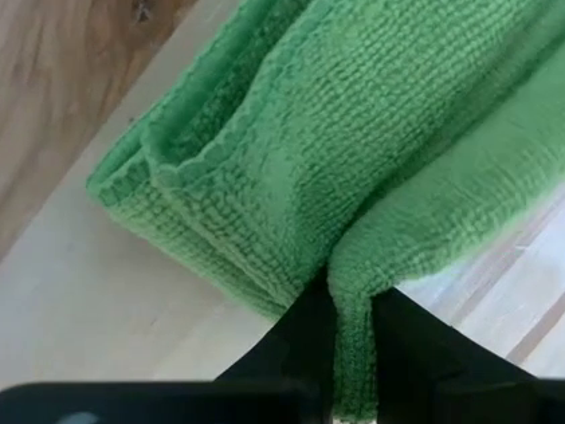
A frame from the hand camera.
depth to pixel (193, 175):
8.8 centimeters
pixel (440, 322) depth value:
7.5 centimeters
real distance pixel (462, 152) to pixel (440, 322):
5.5 centimeters
